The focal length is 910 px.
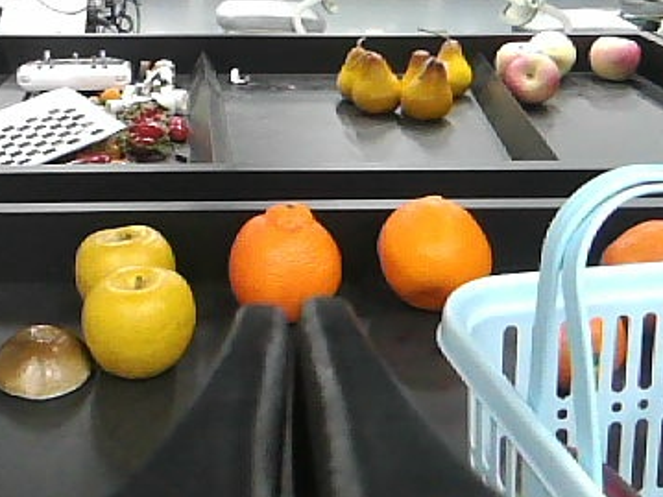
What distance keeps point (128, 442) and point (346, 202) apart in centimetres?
31.6

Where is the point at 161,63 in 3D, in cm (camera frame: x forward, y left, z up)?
(145.0, 27.4, 29.6)

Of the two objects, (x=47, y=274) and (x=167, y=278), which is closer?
(x=167, y=278)

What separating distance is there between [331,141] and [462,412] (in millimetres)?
621

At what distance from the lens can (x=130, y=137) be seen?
45.30 inches

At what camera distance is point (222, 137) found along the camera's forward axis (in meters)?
1.165

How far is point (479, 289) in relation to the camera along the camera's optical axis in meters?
0.480

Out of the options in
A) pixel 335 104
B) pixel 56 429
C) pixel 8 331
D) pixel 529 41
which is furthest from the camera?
pixel 529 41

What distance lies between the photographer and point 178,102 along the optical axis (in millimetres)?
1295

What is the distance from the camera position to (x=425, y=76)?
128.4 centimetres

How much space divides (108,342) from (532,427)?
0.360 meters

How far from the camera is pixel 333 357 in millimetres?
104

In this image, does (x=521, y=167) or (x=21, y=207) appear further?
(x=521, y=167)

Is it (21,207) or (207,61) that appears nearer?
(21,207)

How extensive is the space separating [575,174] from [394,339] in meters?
0.311

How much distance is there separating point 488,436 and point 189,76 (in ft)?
3.763

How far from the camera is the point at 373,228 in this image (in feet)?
2.726

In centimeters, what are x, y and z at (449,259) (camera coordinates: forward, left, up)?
(74.7, -9.4, -0.8)

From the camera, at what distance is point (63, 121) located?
3.702 ft

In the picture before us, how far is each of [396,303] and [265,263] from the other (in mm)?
135

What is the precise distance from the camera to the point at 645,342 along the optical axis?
1.750 feet

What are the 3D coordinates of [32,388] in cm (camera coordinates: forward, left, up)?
(64.9, 20.8, -9.6)

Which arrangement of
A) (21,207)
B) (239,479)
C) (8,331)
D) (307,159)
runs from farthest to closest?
1. (307,159)
2. (21,207)
3. (8,331)
4. (239,479)
